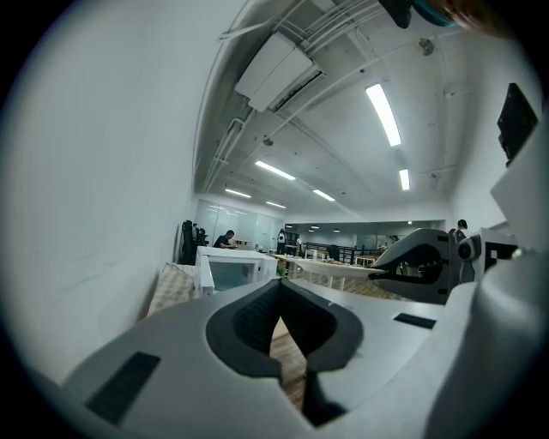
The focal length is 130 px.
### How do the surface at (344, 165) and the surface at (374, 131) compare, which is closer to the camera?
surface at (374, 131)

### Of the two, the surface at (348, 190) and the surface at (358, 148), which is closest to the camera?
surface at (358, 148)

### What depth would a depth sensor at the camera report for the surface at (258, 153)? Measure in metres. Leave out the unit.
3.58

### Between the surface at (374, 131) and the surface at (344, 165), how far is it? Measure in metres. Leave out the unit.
1.29

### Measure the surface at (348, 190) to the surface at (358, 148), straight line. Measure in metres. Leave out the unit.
2.16

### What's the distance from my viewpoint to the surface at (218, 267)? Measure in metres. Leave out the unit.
0.79

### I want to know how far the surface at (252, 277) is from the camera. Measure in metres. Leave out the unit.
0.73

